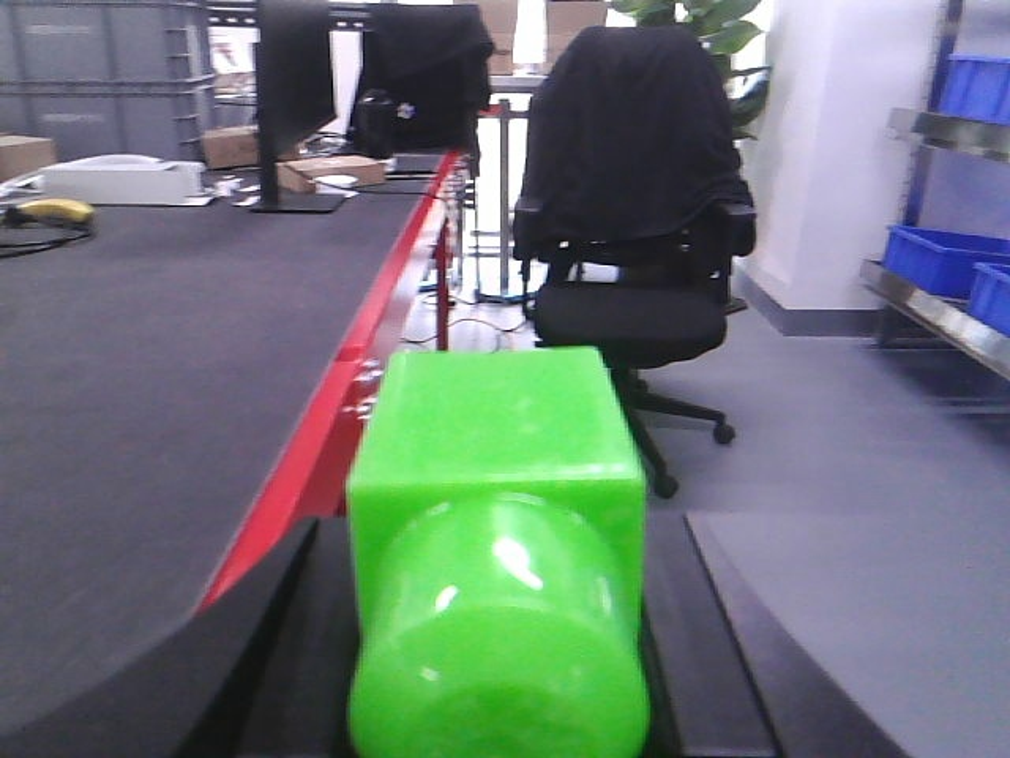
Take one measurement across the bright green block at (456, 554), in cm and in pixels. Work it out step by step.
Physical size ≈ 3.2 cm
Opposite edges: (354, 555), (641, 553)
Apparent size = √((641 - 354)² + (555 - 553)²) = 287 px
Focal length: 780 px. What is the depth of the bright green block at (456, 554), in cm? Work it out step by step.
Distance = focal length × physical size / apparent size = 780 × 3.2 / 287 = 8.7 cm
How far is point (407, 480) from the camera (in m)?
0.087
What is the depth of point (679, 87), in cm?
213.6
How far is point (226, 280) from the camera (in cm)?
118.6
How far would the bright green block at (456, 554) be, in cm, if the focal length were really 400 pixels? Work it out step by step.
Distance = focal length × physical size / apparent size = 400 × 3.2 / 287 = 4.5 cm
